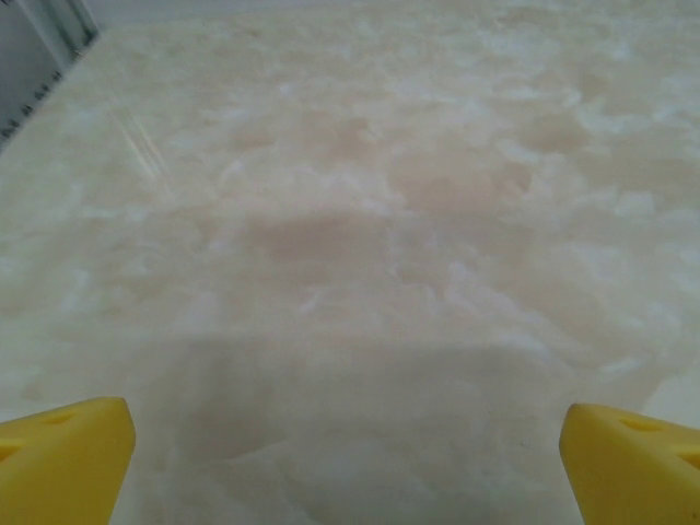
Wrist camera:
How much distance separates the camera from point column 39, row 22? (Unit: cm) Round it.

The camera is 40 centimeters from point column 39, row 22.

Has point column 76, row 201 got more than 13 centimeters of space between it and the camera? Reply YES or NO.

YES.

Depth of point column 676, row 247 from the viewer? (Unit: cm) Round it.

About 18 centimeters.

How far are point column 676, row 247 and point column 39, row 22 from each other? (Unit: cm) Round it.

It's about 53 centimeters.

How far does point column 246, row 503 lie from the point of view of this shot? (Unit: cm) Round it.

Point column 246, row 503 sits about 14 centimeters away.

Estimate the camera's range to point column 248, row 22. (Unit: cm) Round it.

I'd say 37 centimeters.

